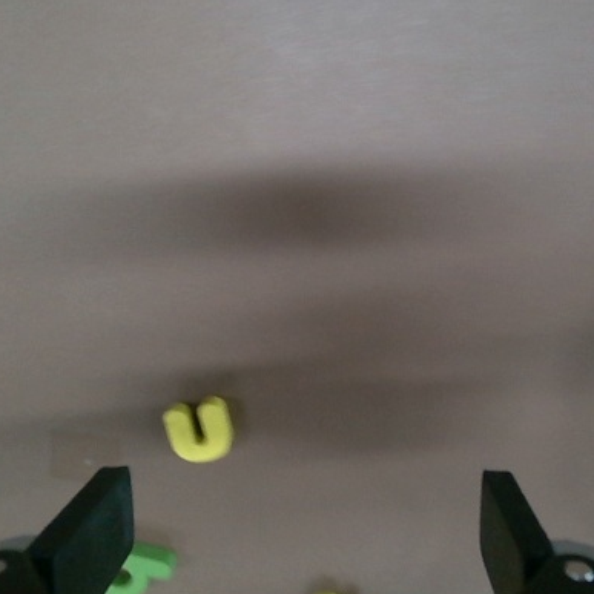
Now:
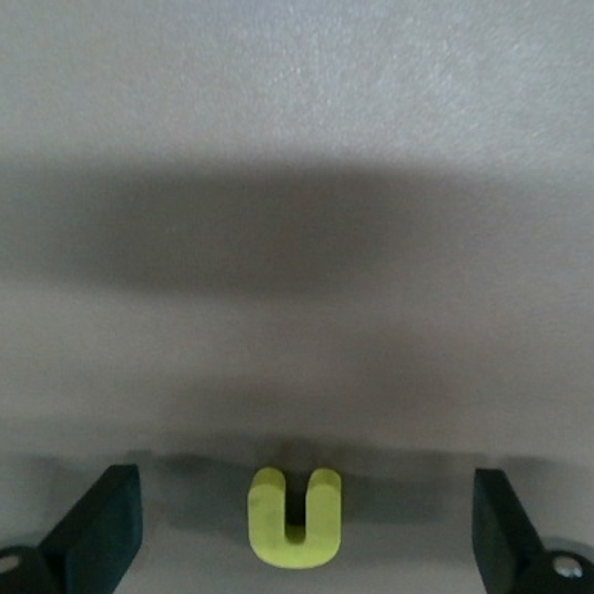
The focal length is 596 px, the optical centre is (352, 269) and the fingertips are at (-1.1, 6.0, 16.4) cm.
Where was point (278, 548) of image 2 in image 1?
[192, 449]
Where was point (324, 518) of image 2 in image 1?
[216, 426]
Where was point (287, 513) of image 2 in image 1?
[193, 426]
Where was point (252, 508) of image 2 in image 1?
[169, 427]
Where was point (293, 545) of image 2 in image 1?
[201, 446]
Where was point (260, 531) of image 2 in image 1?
[177, 441]
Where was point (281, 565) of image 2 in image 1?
[195, 460]
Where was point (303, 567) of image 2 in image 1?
[210, 459]
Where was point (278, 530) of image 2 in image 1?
[188, 438]
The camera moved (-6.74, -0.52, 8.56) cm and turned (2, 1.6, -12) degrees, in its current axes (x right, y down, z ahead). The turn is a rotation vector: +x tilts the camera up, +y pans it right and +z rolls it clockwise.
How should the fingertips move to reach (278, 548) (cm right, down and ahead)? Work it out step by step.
Same point in image 1: (192, 449)
Lens distortion: small
Without the rotation = (192, 449) rotated by (-2, -1.6, 12) degrees = (135, 434)
Disparity in x = 135 - 278 = -143 px
Pixels from centre = 135 - 352 = -217 px
Depth = (focal length * move right - pixels from centre * move ahead) / disparity = (596 * (-6.74) - (-217) * 8.56) / (-143) = (-4017.04 - (-1857.52)) / (-143) = -2159.52 / (-143) = 15.1 cm
Right of the camera = (x - centre x) * depth / focal length = (278 - 352) * 15.1 / 596 = -1.9 cm
Down from the camera = (y - centre y) * depth / focal length = (548 - 269) * 15.1 / 596 = 7.1 cm
Offset = (right, down, depth) - fingertips = (-1.9, 7.1, 15.1) - (-1.1, 6.0, 16.4) = (-0.8, 1.1, -1.3) cm
Would the fingertips close on that exact spot? yes
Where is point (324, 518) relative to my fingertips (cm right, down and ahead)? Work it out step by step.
Same point in image 1: (216, 426)
Lens distortion: small
Without the rotation = (216, 426) rotated by (-2, -1.6, 12) degrees = (165, 415)
Disparity in x = 165 - 324 = -159 px
Pixels from centre = 165 - 352 = -187 px
Depth = (focal length * move right - pixels from centre * move ahead) / disparity = (596 * (-6.74) - (-187) * 8.56) / (-159) = (-4017.04 - (-1600.72)) / (-159) = -2416.32 / (-159) = 15.2 cm
Right of the camera = (x - centre x) * depth / focal length = (324 - 352) * 15.2 / 596 = -0.7 cm
Down from the camera = (y - centre y) * depth / focal length = (518 - 269) * 15.2 / 596 = 6.4 cm
Offset = (right, down, depth) - fingertips = (-0.7, 6.4, 15.2) - (-1.1, 6.0, 16.4) = (0.4, 0.4, -1.2) cm
Would the fingertips close on that exact spot? yes
